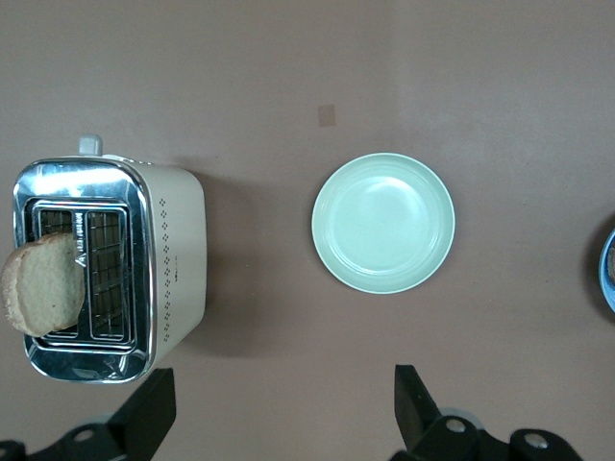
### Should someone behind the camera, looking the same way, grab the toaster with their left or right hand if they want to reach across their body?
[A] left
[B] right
B

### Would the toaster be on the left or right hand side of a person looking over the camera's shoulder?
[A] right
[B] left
B

